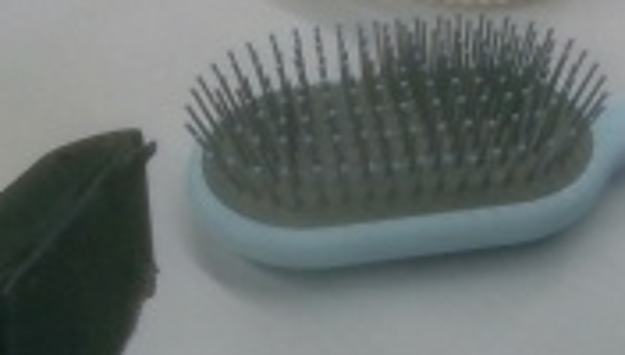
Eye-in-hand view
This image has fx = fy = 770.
<question>Are the camera and the spot at pixel column 516, row 157 separated by more than 400 mm? Write 1 for yes and 0 for no.</question>
<answer>0</answer>
<question>Range to the spot at pixel column 552, row 331 (mm)? No need to be exact. Just the number.</question>
<answer>187</answer>
<question>Guess how far the spot at pixel column 420, row 314 is from the lens. Measure in mm. No need to be exact. Just the number.</question>
<answer>194</answer>
<question>Camera-to-spot at pixel column 339, row 193 range (mm)? No need to be exact. Just the number.</question>
<answer>194</answer>
<question>430 mm: is the spot at pixel column 314, row 264 farther than that from the camera? Write 1 for yes and 0 for no.</question>
<answer>0</answer>
<question>the spot at pixel column 559, row 214 further than 100 mm from cam
Write 1 for yes and 0 for no.</question>
<answer>1</answer>
